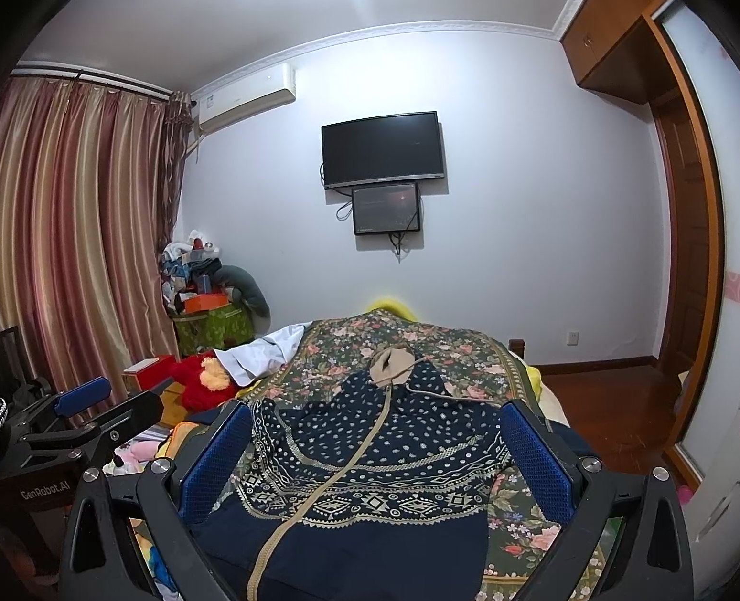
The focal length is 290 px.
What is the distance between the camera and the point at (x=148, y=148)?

1.6 meters.

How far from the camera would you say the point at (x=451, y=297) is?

1.8 meters.

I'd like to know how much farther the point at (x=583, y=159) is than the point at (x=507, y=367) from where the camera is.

0.6 meters.

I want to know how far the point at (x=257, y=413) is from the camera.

0.6 meters.

